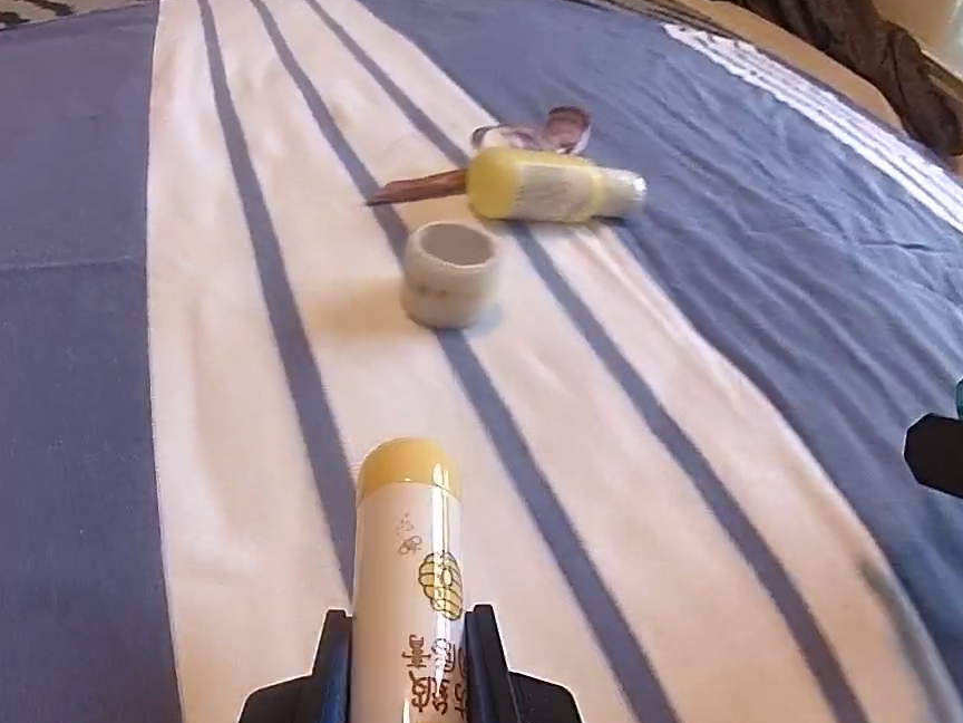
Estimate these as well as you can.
- Which would a tape measure from the camera show a smaller reading for, the white tape roll located at (453,272) or the yellow cap located at (409,464)?
= the yellow cap
- To bring the camera into contact with one of the yellow cap located at (409,464) or the yellow bottle located at (551,186), which needs more travel?
= the yellow bottle
